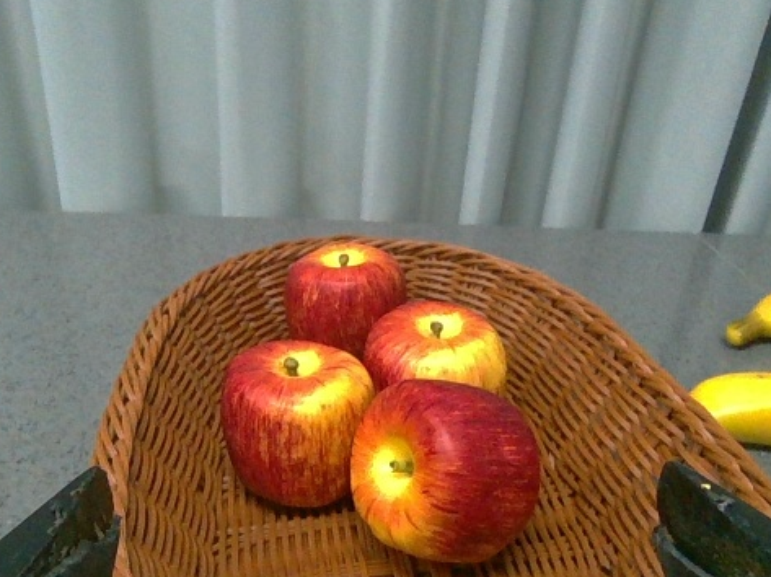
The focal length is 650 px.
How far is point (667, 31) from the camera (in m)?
0.579
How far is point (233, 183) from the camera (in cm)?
63.7
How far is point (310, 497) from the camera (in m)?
0.277
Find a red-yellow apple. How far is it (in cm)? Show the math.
Pixel: (442, 453)
Opposite edges: (351, 465), (538, 477)
Apparent size = sqrt((538 - 351)**2 + (477 - 465)**2) = 187 px
True size ~ 7.0 cm
Distance from the camera = focal length * true size / apparent size = 650 * 7.0 / 187 = 24.3 cm
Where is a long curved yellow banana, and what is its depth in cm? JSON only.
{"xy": [765, 408], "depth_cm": 33.4}
